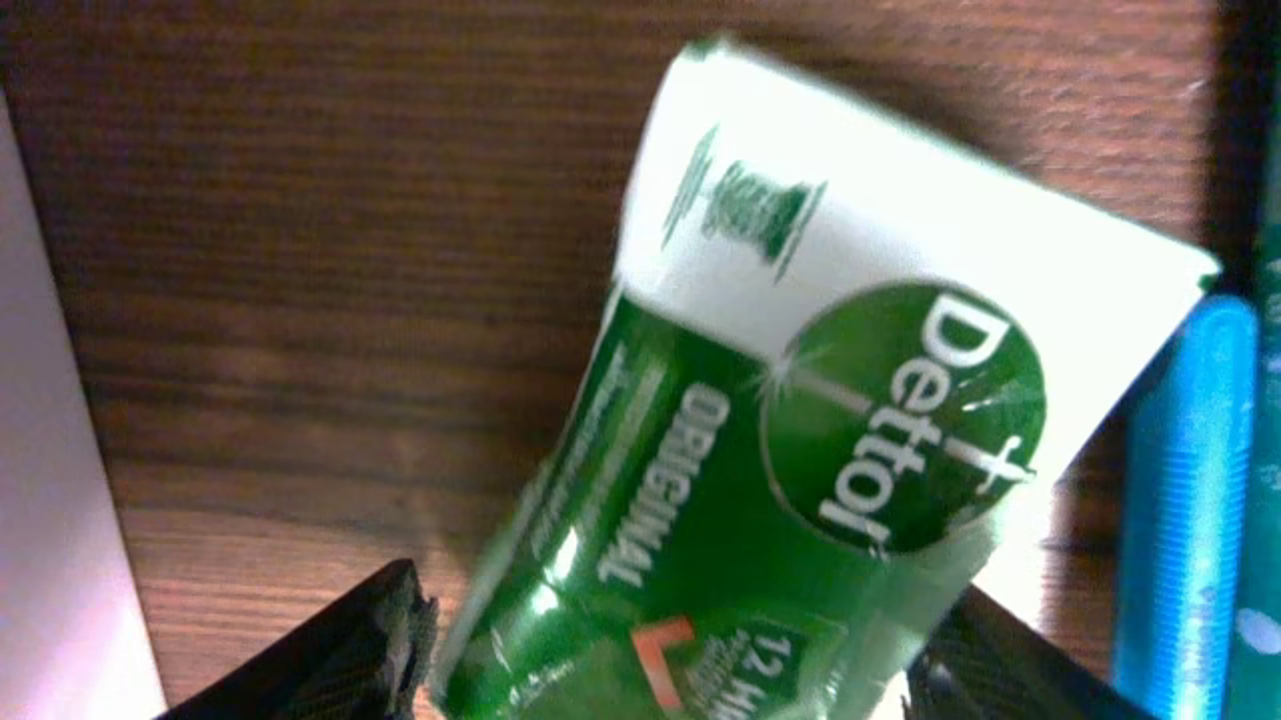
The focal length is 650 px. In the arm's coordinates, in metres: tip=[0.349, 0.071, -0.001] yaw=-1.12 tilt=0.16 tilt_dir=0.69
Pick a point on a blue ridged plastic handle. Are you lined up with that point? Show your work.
Blue ridged plastic handle: pixel (1193, 417)
Going straight down, the gripper lands at: (636, 559)
Offset right in the image ≈ 0.071 m
Offset up in the image ≈ 0.030 m
Image right, in the arm's axes = (cos(yaw), sin(yaw)) = (cos(-1.12), sin(-1.12)) = (0.436, -0.900)
Image up, in the arm's axes = (-sin(yaw), cos(yaw)) = (0.900, 0.436)
Move = offset right * image right + offset up * image up = 0.071 * (0.436, -0.900) + 0.030 * (0.900, 0.436) = (0.058, -0.051) m
New position = tip + move = (0.349, 0.071) + (0.058, -0.051) = (0.407, 0.020) m
Distance to move = sqrt(0.058^2 + (-0.051)^2) = 0.077 m
Lined up (within 0.02 m)? 0.077 >= 0.02, so no
